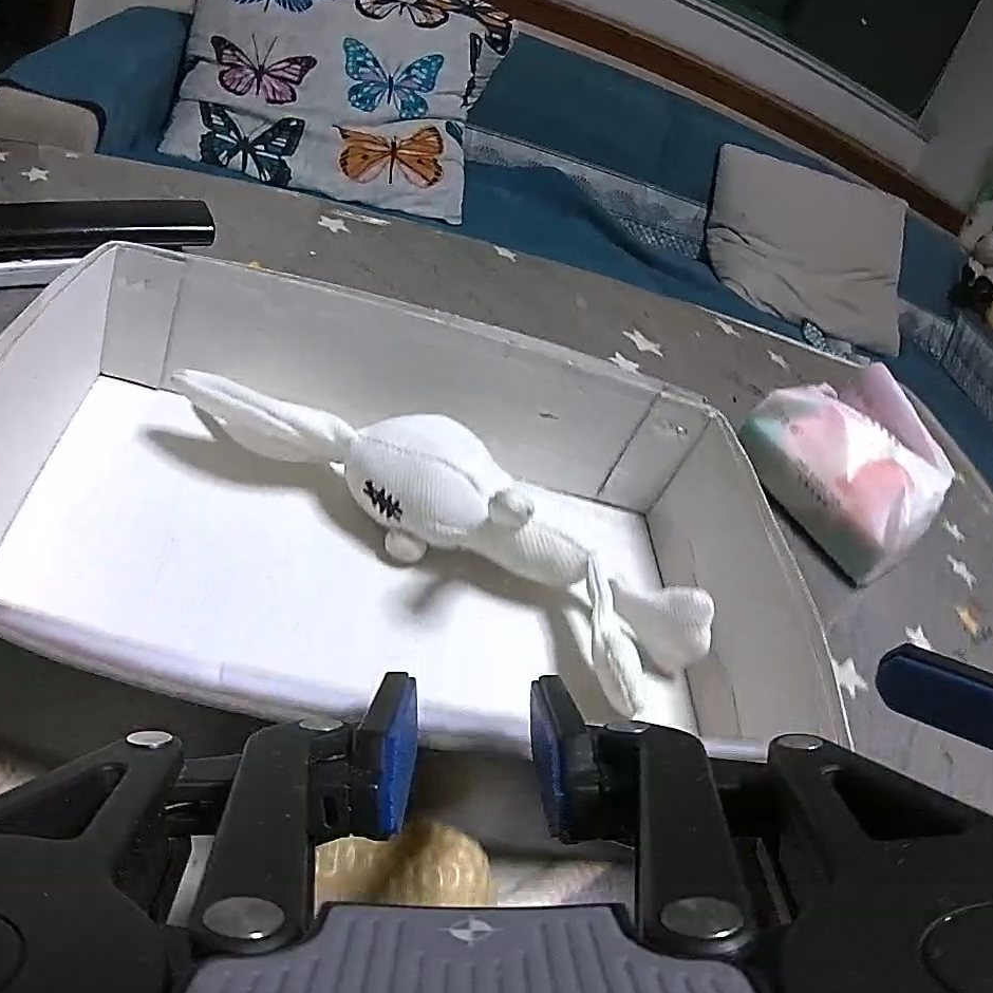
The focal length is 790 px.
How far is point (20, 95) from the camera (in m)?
0.934
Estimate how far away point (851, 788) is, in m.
0.085
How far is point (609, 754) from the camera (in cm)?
10.7
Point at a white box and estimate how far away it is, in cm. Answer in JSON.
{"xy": [66, 510], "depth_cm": 26.4}
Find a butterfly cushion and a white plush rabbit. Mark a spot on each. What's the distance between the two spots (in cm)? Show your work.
Butterfly cushion: pixel (336, 77), depth ≈ 137.1 cm
White plush rabbit: pixel (417, 472), depth ≈ 28.3 cm
Difference in the image plane ≈ 86.5 cm
Depth difference = 137.1 − 28.3 = 108.8 cm
Straight-line distance = √(difference in the image plane² + depth difference²) = √(86.5² + 108.8²) = 139.0 cm
